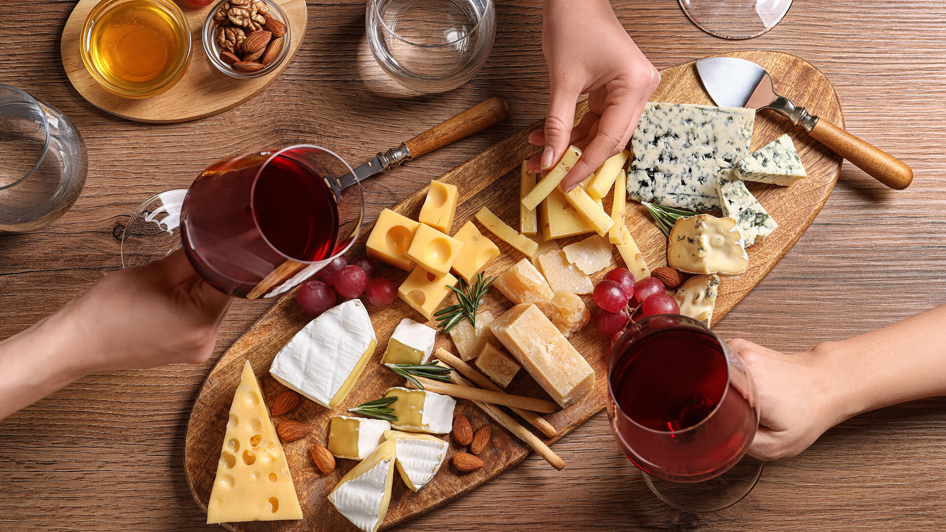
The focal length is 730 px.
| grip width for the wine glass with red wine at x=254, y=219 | 79 mm |
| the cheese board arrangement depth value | 576 mm |
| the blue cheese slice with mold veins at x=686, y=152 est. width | 99 mm |
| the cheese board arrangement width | 235 mm |
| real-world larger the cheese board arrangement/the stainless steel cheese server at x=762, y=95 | The cheese board arrangement |
